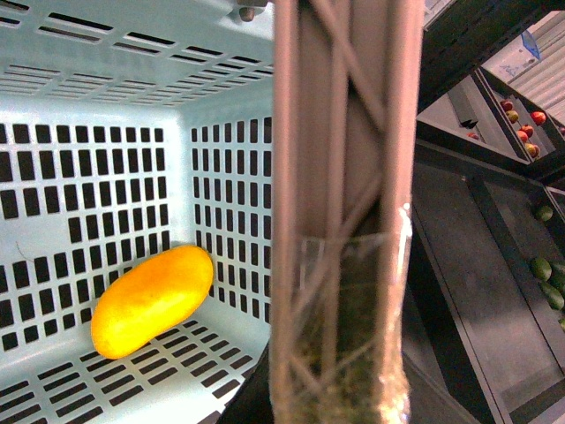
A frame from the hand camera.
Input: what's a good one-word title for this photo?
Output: harvest
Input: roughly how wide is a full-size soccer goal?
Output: it's about 7.3 metres wide, or 24 feet.
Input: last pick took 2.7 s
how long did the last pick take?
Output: 2.7 seconds
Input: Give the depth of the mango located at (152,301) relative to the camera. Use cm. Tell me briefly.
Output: 28.0 cm, roughly.
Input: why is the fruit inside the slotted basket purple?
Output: it's not purple, it's yellow-orange
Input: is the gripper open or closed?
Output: you can't really tell, since what's in front of the camera is too close and blurry.
